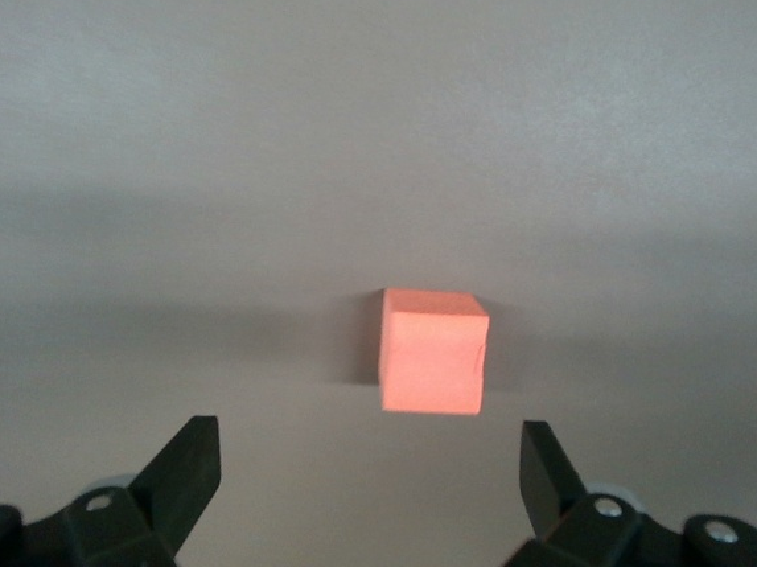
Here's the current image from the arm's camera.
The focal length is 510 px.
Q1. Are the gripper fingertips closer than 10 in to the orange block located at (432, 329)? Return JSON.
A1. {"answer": true}

